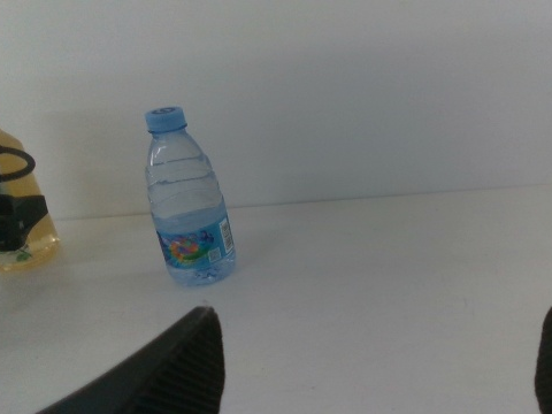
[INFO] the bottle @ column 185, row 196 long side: 16.8 cm
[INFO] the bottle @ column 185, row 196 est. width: 6.3 cm
